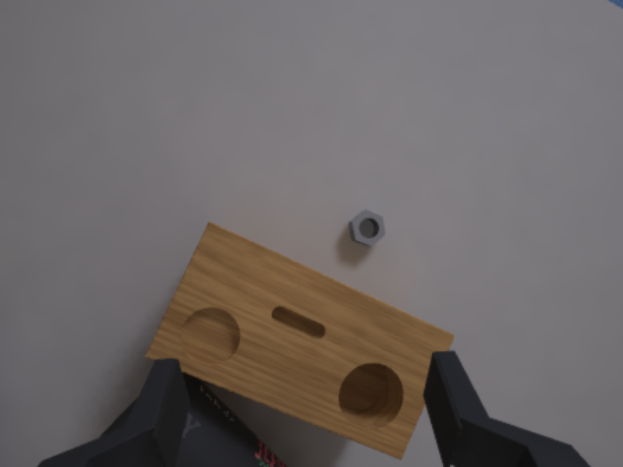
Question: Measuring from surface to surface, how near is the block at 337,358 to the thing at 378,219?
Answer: About 28 mm.

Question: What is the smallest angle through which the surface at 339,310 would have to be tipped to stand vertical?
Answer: About 90°.

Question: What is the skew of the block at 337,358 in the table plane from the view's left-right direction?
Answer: About 25°.

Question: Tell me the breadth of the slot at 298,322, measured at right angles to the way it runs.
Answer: About 8 mm.

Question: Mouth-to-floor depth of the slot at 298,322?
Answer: About 8 mm.

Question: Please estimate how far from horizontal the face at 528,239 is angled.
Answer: About 0°.

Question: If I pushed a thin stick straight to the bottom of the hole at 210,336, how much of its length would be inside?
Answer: About 4 mm.

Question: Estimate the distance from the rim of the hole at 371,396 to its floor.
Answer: About 26 mm.

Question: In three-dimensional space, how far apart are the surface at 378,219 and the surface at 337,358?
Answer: About 95 mm.

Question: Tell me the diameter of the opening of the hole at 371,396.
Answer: About 32 mm.

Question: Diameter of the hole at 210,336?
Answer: About 26 mm.

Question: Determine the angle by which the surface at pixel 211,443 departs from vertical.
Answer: About 44°.

